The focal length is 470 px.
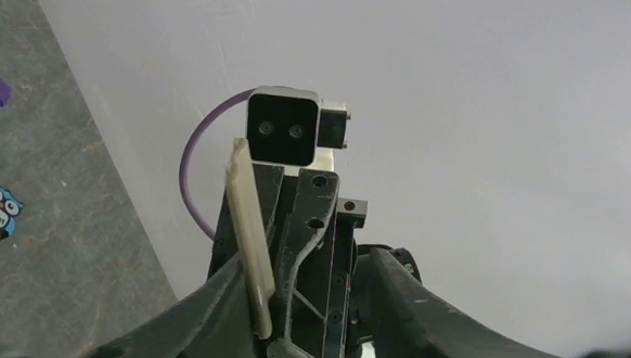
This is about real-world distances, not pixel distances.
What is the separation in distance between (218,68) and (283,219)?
0.65 m

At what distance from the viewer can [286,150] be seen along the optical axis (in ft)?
0.93

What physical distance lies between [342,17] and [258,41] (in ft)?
0.48

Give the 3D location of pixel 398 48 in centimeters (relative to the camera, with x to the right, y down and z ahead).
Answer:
(13.6, -21.3, 77.7)

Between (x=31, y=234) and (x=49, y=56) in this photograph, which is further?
(x=49, y=56)

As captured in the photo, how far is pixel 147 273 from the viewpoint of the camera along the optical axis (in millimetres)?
769

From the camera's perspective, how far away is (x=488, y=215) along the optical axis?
78.8cm

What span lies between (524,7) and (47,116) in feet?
2.45

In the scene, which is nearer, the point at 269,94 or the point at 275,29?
the point at 269,94

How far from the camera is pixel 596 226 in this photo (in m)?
0.77

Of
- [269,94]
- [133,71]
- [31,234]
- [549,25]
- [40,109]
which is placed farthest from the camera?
[133,71]

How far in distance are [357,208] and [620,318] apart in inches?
29.62

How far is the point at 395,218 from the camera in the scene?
806 mm

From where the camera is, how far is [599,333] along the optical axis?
78.7 cm

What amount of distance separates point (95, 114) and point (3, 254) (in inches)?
14.37

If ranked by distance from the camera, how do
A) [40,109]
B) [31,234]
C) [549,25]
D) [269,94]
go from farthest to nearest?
[549,25] > [40,109] > [31,234] > [269,94]

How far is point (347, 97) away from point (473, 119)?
0.692 ft

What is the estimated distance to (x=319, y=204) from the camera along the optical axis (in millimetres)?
231

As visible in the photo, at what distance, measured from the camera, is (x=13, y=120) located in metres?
0.62

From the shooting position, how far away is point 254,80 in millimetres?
810

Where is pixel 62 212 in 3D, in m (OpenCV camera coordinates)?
(-0.346, 0.045, 0.638)

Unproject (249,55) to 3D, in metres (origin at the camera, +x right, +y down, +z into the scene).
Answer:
(-0.112, -0.208, 0.806)

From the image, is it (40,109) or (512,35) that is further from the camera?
(512,35)
